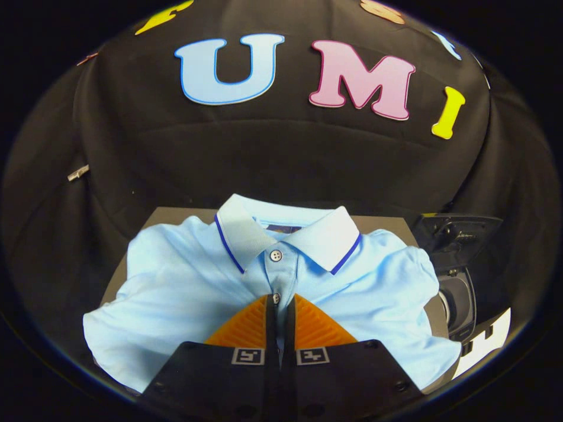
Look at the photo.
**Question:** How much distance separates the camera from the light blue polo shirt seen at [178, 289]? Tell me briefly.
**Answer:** Roughly 13.6 centimetres from the viewpoint.

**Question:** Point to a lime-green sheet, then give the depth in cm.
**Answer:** I can't answer that: there isn't a lime-green sheet in the photo.

